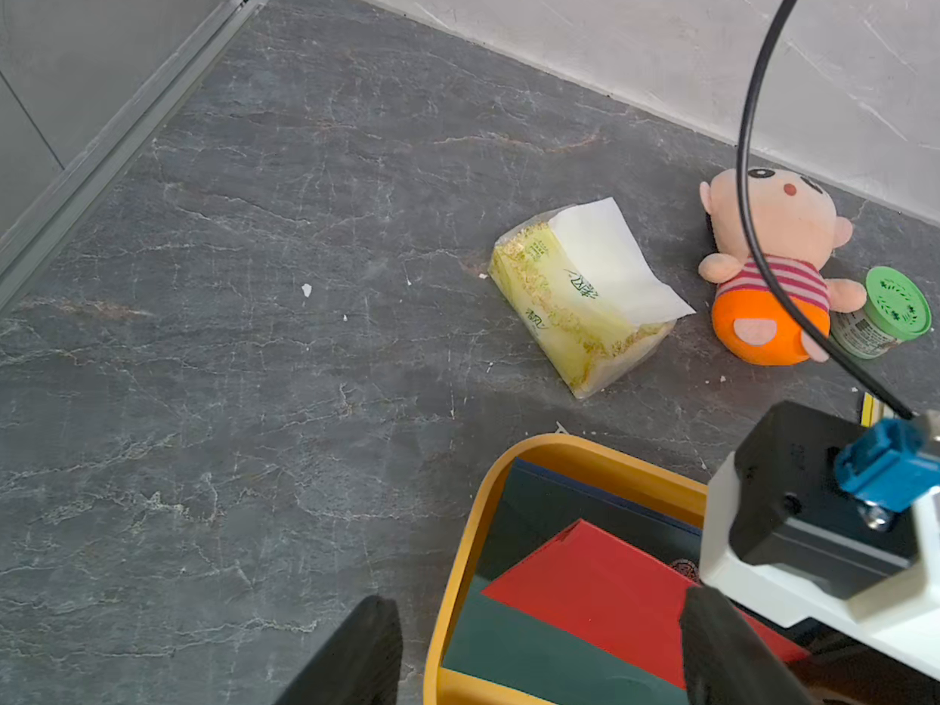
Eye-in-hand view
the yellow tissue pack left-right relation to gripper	Right
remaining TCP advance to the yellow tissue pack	10.8 inches
